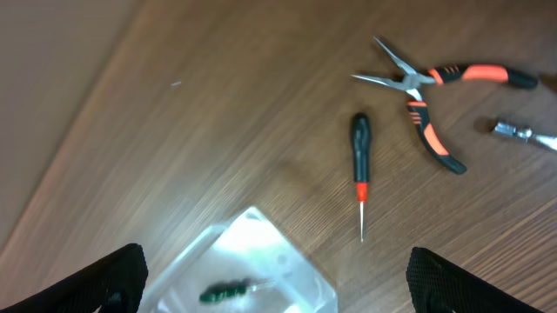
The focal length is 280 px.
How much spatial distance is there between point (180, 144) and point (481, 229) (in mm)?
374

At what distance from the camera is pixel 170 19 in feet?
1.201

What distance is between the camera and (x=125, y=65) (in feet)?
1.288

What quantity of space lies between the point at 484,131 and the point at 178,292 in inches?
17.61

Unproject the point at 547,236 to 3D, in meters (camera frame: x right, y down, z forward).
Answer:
(0.278, 0.082, 0.286)

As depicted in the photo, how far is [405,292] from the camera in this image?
33.2 centimetres

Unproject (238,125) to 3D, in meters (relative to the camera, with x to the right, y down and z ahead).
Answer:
(-0.047, -0.038, 0.360)

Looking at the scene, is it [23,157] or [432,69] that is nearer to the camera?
[432,69]

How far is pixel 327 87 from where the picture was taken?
325mm

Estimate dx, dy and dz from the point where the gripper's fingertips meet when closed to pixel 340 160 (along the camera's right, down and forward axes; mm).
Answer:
(76, -29, 237)

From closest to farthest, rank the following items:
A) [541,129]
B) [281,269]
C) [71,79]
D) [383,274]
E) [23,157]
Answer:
1. [541,129]
2. [383,274]
3. [281,269]
4. [71,79]
5. [23,157]

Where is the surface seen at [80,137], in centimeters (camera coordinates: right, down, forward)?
(-30.1, -2.7, 43.1)

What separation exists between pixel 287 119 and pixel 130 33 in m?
0.251

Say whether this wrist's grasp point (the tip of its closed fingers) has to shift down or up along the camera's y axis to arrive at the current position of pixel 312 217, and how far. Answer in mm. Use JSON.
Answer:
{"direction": "down", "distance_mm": 42}

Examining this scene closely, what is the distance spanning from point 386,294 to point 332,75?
0.881 ft

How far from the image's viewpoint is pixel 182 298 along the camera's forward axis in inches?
16.54

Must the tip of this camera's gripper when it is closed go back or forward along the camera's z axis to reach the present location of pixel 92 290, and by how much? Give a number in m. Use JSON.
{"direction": "back", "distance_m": 0.027}

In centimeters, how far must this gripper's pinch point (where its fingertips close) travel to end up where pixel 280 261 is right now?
29.3

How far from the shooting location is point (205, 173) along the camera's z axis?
382 mm

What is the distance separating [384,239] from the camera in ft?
1.083

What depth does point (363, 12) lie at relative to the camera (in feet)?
0.999

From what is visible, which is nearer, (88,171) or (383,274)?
(383,274)

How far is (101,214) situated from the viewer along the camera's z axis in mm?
441

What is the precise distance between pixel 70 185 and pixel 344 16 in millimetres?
475

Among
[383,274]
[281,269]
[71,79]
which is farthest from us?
[71,79]

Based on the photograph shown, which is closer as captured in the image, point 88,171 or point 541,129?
point 541,129

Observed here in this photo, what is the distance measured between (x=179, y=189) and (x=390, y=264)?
0.290 metres
